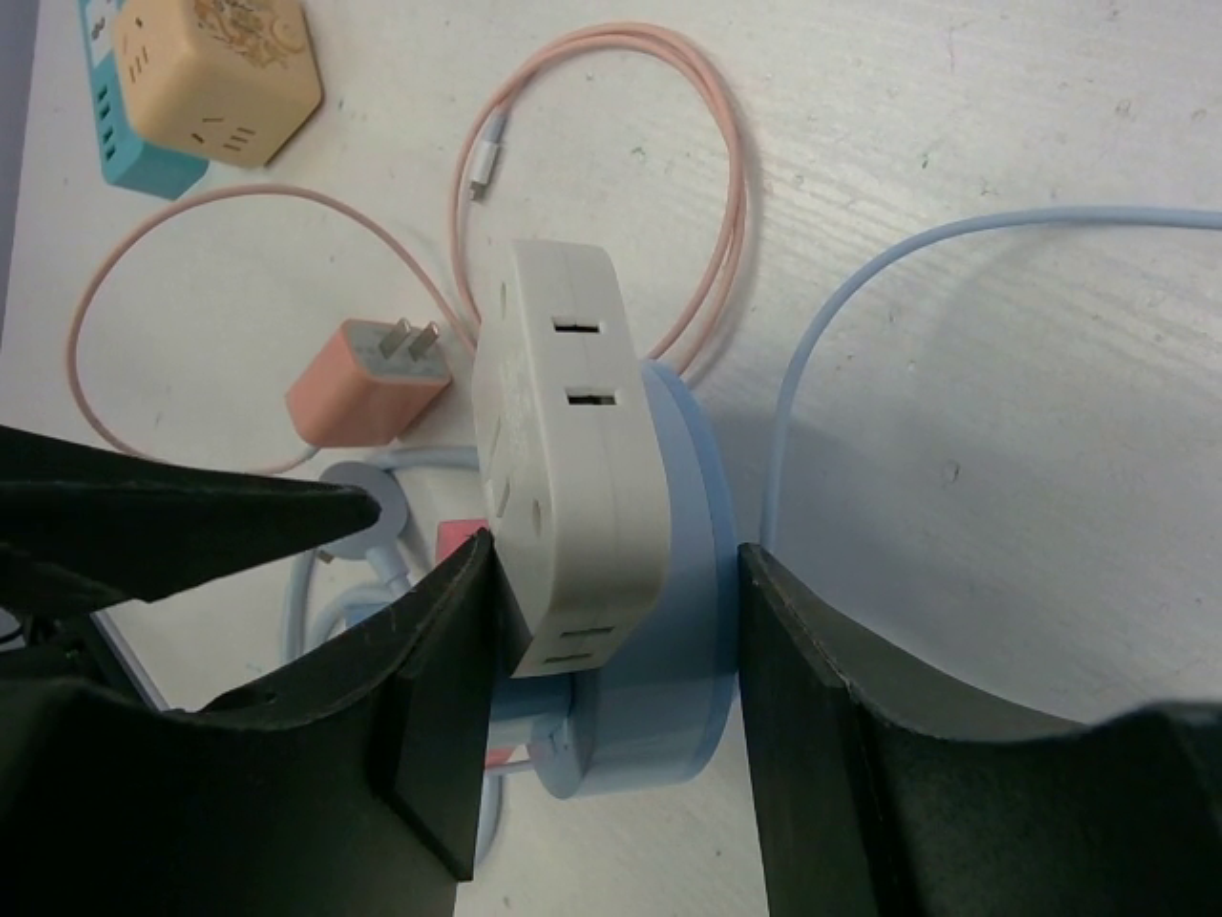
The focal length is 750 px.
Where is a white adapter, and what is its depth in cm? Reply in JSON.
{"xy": [569, 457], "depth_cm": 9.8}
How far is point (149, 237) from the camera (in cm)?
41.8
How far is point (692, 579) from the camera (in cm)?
13.5
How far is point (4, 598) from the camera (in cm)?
15.4
